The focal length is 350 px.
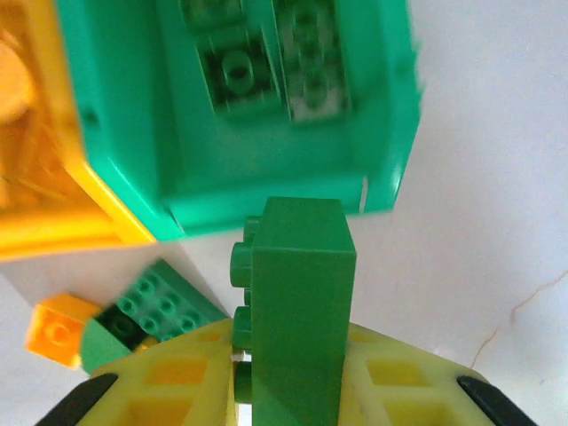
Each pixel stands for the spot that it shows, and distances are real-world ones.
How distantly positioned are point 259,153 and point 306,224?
12.8 centimetres

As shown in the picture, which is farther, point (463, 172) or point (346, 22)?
point (463, 172)

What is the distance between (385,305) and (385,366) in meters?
0.15

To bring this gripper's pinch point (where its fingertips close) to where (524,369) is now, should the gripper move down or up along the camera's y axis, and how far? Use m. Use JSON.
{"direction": "down", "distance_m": 0.062}

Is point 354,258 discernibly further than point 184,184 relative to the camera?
No

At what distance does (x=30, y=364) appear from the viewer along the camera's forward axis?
0.23m

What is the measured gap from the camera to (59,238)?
0.18m

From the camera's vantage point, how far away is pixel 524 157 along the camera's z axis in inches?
7.62

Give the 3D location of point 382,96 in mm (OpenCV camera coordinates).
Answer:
(37, -43, 129)

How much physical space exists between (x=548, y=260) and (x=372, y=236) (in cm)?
10.2

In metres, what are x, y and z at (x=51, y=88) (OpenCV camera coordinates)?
(-0.085, -0.046, 0.127)

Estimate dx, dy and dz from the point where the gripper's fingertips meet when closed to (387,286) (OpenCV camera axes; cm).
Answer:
(6.2, 1.0, 11.5)

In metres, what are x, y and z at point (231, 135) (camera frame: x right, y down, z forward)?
(-0.029, -0.044, 0.199)

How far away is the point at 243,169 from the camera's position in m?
0.20

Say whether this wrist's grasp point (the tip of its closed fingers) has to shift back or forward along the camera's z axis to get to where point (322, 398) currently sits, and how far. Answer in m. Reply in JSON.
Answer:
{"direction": "back", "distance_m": 0.020}

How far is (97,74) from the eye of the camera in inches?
4.89

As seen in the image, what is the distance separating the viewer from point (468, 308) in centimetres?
20.7

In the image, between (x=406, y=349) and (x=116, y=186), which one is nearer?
(x=406, y=349)

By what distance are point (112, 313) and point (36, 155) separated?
98 millimetres

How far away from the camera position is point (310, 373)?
73 millimetres

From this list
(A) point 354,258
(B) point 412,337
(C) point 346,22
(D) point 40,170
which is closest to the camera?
(A) point 354,258

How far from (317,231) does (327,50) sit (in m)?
0.13

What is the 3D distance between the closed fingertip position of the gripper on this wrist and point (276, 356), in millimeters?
22

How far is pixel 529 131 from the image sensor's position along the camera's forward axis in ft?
0.63

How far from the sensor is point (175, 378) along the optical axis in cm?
7.3

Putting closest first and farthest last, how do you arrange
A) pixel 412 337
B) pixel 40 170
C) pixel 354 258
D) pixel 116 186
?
pixel 354 258
pixel 116 186
pixel 40 170
pixel 412 337

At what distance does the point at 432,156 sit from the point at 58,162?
8.12 inches
